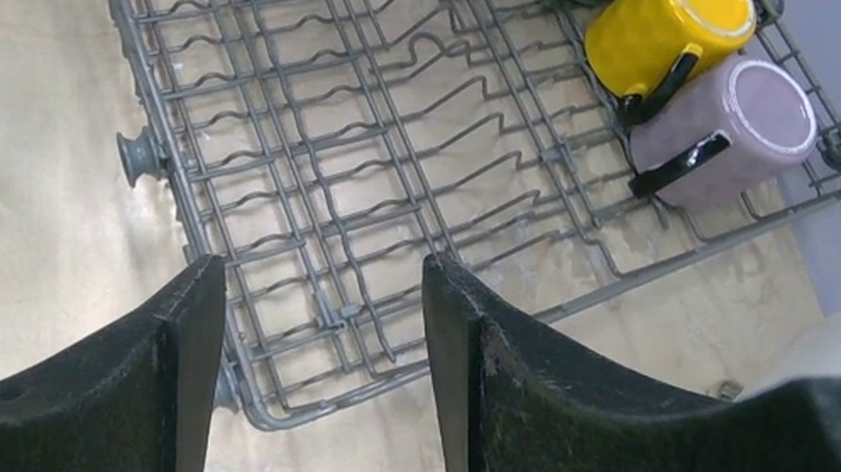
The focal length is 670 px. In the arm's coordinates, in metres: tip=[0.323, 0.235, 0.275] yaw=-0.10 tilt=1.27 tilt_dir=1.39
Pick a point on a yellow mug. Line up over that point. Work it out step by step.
Yellow mug: at (686, 16)
Where the gripper would land: (242, 359)
Error right in the picture ≈ 0.291 m
Error up in the picture ≈ 0.232 m
Picture right, in the arm's axes = (cos(yaw), sin(yaw)) = (cos(-0.10), sin(-0.10)) = (0.995, -0.100)
Picture up, in the arm's axes = (-sin(yaw), cos(yaw)) = (0.100, 0.995)
Move = error right · picture right + error up · picture up = 0.291 · (0.995, -0.100) + 0.232 · (0.100, 0.995) = (0.313, 0.202) m
Goal = tip + move = (0.323, 0.235) + (0.313, 0.202) = (0.636, 0.437) m
Distance to move = √(0.313² + 0.202²) = 0.373 m
Lined up before the move (within 0.02 m)? 0.373 ≥ 0.02, so no
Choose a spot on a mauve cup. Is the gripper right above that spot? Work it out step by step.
Mauve cup: at (740, 126)
Where the gripper would land: (242, 359)
Error right in the picture ≈ 0.311 m
Error up in the picture ≈ 0.151 m
Picture right, in the arm's axes = (cos(yaw), sin(yaw)) = (cos(-0.10), sin(-0.10)) = (0.995, -0.100)
Picture up, in the arm's axes = (-sin(yaw), cos(yaw)) = (0.100, 0.995)
Move = error right · picture right + error up · picture up = 0.311 · (0.995, -0.100) + 0.151 · (0.100, 0.995) = (0.325, 0.119) m
Goal = tip + move = (0.323, 0.235) + (0.325, 0.119) = (0.648, 0.354) m
Distance to move = √(0.325² + 0.119²) = 0.346 m
Lined up (within 0.02 m)? 0.346 ≥ 0.02, so no
